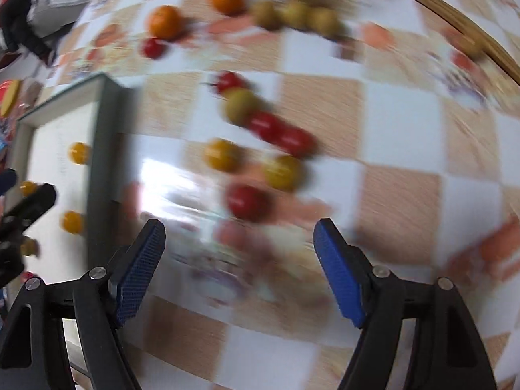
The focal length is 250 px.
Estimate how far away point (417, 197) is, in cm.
13.1
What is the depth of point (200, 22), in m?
0.225
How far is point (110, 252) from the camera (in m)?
0.179
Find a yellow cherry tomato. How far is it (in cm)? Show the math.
Location: (221, 154)
Endpoints: (205, 149), (239, 160)
Size in the image = sqrt((239 - 205)**2 + (160 - 149)**2) = 36 px
Real size ~ 2.4 cm
Distance from the camera = focal length * real size / size in the image = 250 * 2.4 / 36 = 16.7 cm
